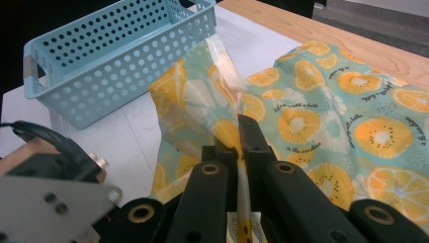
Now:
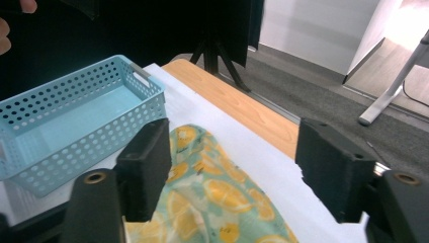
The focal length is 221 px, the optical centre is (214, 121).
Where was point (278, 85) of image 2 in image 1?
hidden
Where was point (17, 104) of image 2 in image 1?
[62, 38]
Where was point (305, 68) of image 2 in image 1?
[391, 21]
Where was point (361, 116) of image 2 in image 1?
out of view
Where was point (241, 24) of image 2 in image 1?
out of view
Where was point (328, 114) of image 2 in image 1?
hidden
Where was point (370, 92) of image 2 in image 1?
out of view
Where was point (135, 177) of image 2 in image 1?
on the gripper
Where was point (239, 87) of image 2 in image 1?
hidden
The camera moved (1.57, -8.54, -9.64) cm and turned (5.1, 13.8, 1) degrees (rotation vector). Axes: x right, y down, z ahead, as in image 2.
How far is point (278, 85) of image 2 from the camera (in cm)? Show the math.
Same point in image 1: hidden, so can't triangulate
Estimated depth: about 158.8 cm
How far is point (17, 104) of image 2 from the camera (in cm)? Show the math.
Same point in image 1: (62, 38)
Lens distortion: small
Corrected for the turn = (62, 38) rotated by (-5.1, -13.8, -1) degrees = (-28, 47)
Shift in y = 47 - 104 = -57 px
Pixels from centre = 47 - 121 = -74 px
Depth = (focal length * move down - pixels from centre * move ahead) / shift = (221 * (-8.54) - (-74) * (-9.64)) / (-57) = (-1887.34 - 713.36) / (-57) = -2600.7 / (-57) = 45.6 cm
